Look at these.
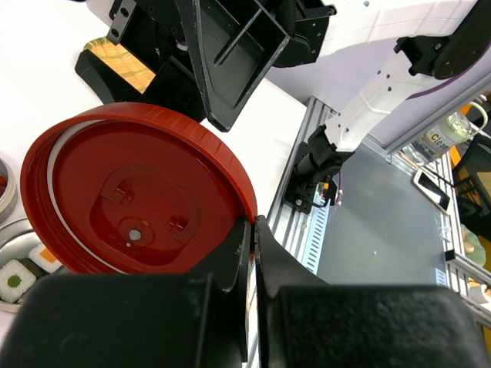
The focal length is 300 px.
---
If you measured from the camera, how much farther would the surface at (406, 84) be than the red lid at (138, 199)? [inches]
11.2 inches.
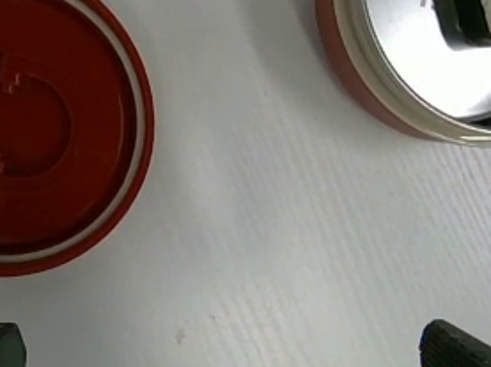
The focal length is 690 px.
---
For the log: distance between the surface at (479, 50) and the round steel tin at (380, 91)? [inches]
2.3 inches.
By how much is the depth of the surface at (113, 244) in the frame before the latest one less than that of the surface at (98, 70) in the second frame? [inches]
3.7 inches.
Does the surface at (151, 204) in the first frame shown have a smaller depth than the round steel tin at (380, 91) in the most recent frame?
Yes.
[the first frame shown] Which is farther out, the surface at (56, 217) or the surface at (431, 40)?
The surface at (431, 40).
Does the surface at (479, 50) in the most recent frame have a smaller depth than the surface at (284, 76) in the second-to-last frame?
Yes.
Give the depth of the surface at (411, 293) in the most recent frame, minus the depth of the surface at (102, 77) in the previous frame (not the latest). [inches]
2.8 inches.
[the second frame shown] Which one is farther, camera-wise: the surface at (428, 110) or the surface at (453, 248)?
The surface at (453, 248).
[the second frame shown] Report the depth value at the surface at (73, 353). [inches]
11.0 inches.
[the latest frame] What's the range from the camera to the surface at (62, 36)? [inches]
10.4 inches.
